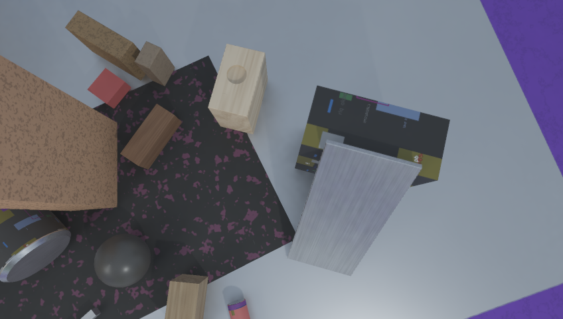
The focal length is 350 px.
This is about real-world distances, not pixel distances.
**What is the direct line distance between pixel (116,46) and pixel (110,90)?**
5.9 centimeters.

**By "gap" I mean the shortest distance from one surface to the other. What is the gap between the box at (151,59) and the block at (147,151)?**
3.3 centimeters.

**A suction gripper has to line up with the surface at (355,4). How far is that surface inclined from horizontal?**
0°.

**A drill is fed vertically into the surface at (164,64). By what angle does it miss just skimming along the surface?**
0°.

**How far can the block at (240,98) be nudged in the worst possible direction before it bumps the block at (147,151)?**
4.9 centimeters.

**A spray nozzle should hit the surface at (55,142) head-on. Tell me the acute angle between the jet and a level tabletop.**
0°.

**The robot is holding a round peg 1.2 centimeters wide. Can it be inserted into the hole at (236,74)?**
Yes.

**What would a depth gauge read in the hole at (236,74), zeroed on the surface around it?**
0.5 centimeters.

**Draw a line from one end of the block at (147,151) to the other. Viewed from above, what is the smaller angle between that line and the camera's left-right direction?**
57°.

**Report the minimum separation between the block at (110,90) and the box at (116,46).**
1.1 centimeters.

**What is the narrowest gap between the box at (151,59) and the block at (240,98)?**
7.7 centimeters.

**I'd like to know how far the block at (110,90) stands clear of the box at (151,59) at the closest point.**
2.7 centimeters.

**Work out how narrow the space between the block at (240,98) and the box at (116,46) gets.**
10.8 centimeters.

